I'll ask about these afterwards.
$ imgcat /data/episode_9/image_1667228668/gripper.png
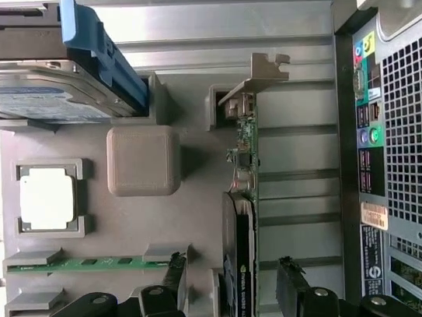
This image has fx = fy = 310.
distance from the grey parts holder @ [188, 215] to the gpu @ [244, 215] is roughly 9.1 centimeters
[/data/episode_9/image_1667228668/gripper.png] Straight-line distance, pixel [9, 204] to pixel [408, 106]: 31.1 centimeters.
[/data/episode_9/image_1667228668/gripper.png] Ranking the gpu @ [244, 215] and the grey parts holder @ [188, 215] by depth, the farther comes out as the grey parts holder.
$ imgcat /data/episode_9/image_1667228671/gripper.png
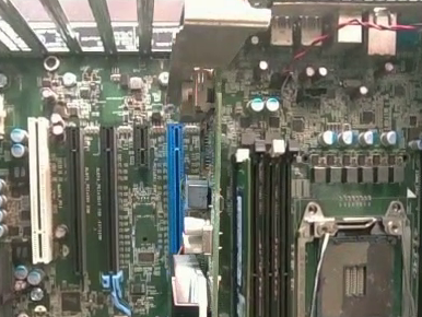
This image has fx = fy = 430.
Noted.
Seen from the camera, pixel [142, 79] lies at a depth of 26.9 centimeters.
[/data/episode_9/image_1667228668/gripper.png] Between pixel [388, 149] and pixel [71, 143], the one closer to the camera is pixel [388, 149].
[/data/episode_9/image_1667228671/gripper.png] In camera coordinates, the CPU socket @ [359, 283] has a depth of 28.3 centimeters.
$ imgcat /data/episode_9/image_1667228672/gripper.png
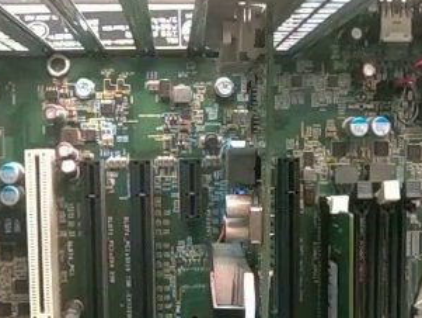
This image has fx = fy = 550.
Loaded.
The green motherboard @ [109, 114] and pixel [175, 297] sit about 8.3 centimeters from each other.
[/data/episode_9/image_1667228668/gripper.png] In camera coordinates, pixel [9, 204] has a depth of 26.0 centimeters.
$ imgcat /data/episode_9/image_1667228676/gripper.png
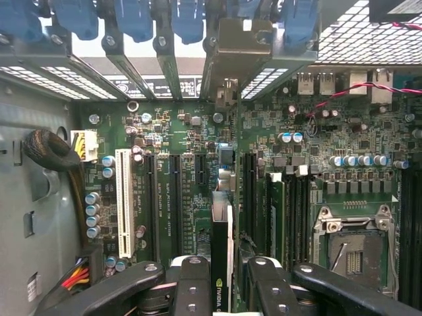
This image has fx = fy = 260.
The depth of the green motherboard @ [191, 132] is 21.5 centimeters.
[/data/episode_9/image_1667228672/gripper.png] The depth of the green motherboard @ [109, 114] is 23.3 centimeters.
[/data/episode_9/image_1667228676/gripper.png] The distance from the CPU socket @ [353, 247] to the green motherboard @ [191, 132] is 17.5 centimeters.
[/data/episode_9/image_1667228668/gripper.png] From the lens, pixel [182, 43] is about 27.2 centimeters away.
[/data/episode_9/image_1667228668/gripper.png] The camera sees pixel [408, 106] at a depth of 18.6 centimeters.
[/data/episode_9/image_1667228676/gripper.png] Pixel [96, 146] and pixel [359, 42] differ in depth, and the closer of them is pixel [359, 42].
